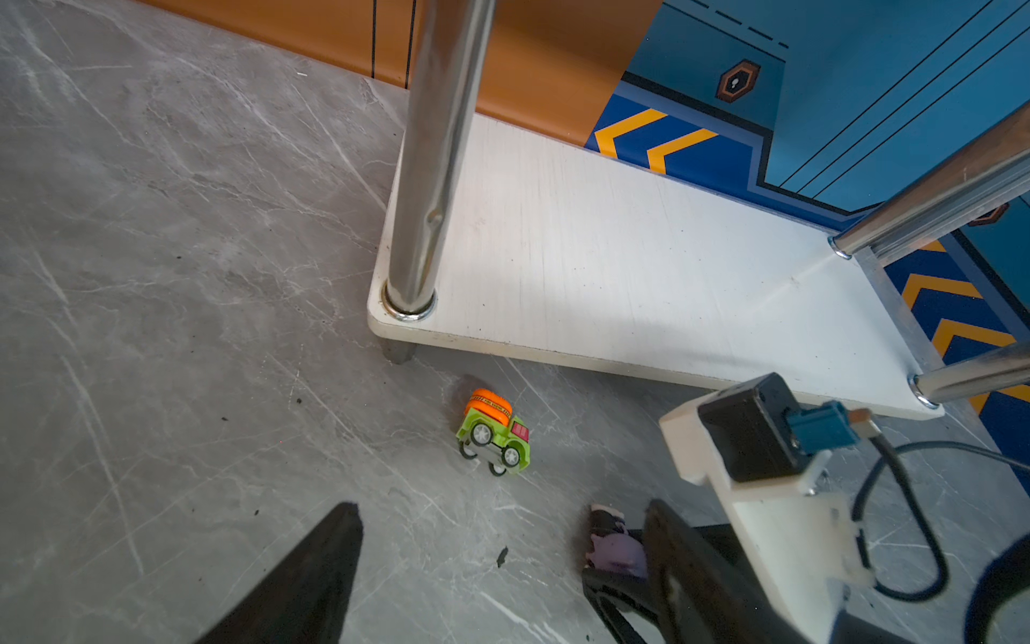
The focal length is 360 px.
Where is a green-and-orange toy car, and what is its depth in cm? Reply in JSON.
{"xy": [495, 430], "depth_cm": 22.6}
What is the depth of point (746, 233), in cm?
35.9
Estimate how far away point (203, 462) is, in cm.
19.4
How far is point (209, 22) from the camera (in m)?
0.372
